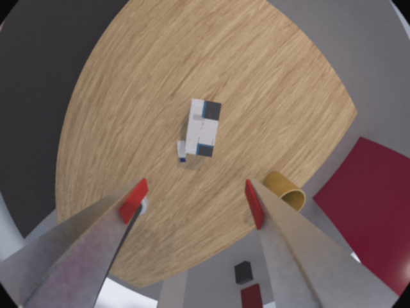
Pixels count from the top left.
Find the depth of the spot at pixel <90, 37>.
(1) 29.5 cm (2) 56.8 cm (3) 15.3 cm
(1) 29.5 cm

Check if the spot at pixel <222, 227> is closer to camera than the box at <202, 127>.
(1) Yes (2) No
(2) No

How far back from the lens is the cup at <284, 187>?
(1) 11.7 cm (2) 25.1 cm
(2) 25.1 cm

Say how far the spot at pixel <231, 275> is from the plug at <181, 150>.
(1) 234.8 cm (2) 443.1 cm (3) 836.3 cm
(1) 234.8 cm

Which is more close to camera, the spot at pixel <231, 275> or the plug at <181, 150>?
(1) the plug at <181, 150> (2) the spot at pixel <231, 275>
(1) the plug at <181, 150>

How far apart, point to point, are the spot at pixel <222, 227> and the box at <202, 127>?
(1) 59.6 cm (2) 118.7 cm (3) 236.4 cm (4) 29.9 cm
(4) 29.9 cm

